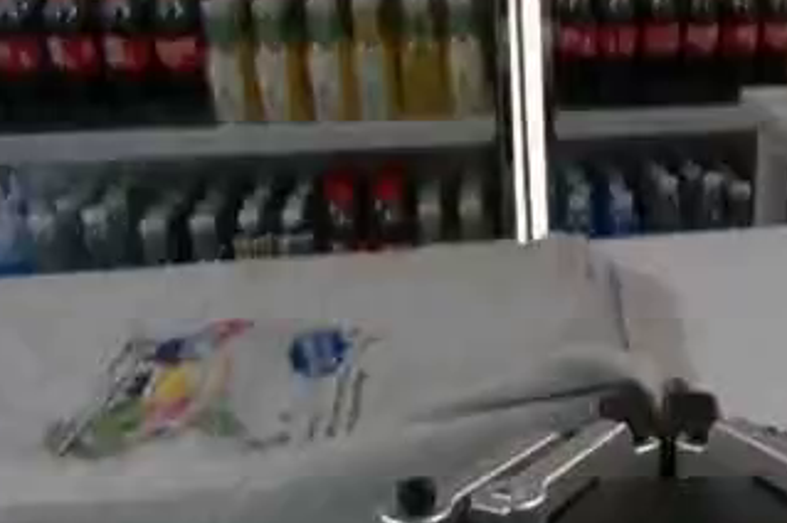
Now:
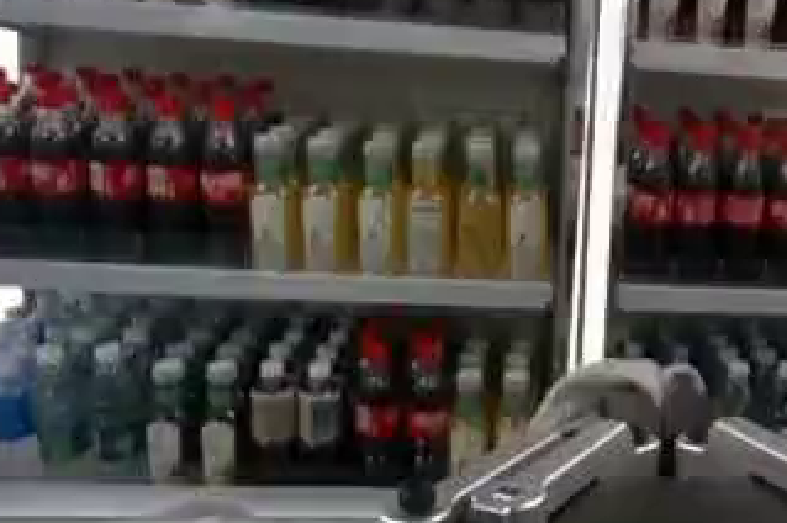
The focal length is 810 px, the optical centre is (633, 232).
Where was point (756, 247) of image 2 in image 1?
[675, 71]
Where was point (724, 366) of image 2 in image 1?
[656, 182]
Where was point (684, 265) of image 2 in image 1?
[612, 91]
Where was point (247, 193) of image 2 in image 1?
[202, 57]
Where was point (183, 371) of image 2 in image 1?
[166, 228]
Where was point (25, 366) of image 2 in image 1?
[19, 235]
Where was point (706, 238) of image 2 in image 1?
[630, 65]
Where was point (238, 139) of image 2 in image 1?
[185, 6]
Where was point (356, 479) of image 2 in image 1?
hidden
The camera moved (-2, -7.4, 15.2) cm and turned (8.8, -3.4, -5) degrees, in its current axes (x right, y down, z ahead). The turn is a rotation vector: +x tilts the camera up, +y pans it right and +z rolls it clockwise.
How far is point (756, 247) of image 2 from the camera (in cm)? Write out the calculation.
In image 1: (675, 71)
Lens distortion: small
Corrected for the turn = (675, 71) rotated by (-8.8, 3.4, 5) degrees = (731, 203)
Shift in y = 203 - 247 = -44 px
Pixels from centre = 203 - 232 = -29 px
Depth = (focal length × move down - pixels from centre × move ahead) / shift = (810 × (-7.4) - (-29) × 15.2) / (-44) = (-5994 - (-440.8)) / (-44) = -5553.2 / (-44) = 126.2 cm
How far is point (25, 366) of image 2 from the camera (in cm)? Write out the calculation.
In image 1: (19, 235)
Lens distortion: too large to triangulate
Depth ≈ 112.5 cm
